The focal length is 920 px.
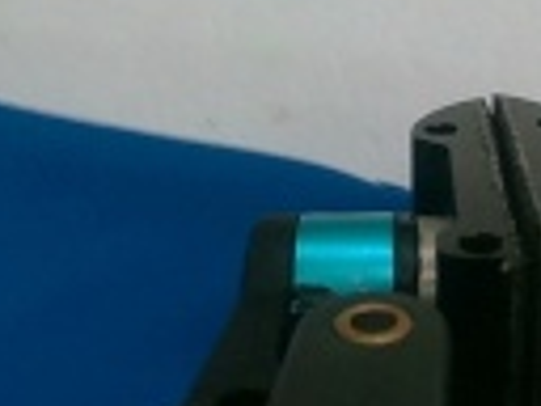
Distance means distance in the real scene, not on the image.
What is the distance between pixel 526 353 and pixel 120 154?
91 mm

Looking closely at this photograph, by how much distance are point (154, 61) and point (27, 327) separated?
53 millimetres

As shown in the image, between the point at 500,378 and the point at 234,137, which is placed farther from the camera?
the point at 234,137

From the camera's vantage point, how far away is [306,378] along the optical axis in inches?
2.70

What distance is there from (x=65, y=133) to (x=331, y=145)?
48 millimetres

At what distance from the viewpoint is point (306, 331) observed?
0.244ft

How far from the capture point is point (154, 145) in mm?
159

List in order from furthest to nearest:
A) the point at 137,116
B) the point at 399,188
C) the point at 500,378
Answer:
the point at 137,116, the point at 399,188, the point at 500,378

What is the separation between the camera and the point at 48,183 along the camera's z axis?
0.160 metres

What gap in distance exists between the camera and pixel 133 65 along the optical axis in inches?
6.73

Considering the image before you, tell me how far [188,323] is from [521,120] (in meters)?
0.059

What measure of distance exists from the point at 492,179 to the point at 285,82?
0.068 meters

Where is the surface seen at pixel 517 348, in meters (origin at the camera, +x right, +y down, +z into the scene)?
(0.024, 0.014, 0.086)

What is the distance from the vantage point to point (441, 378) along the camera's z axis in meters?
0.067

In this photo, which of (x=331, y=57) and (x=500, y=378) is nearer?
(x=500, y=378)

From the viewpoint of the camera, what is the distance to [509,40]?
0.149 meters

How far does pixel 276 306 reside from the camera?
0.090 metres

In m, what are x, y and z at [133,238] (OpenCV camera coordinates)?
(-0.021, 0.006, 0.148)

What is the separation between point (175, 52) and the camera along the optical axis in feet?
0.555

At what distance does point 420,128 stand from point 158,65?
72mm

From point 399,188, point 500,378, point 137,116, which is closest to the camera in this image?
point 500,378

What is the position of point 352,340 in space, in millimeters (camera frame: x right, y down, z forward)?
(7, 11, 73)
